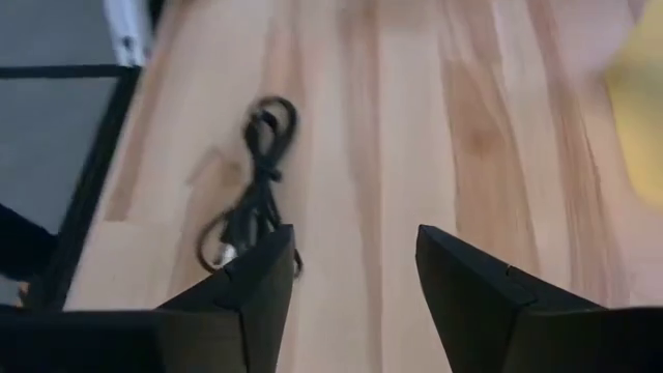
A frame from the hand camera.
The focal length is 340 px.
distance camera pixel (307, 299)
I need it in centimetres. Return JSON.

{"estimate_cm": 19.1}

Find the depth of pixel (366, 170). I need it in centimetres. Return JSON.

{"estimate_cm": 22.3}

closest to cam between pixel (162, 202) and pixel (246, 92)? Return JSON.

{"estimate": "pixel (162, 202)"}

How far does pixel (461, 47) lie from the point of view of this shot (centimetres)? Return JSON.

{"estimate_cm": 26.1}

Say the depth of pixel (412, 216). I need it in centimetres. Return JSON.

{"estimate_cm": 20.7}

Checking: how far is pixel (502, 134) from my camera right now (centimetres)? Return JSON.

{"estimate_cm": 22.6}

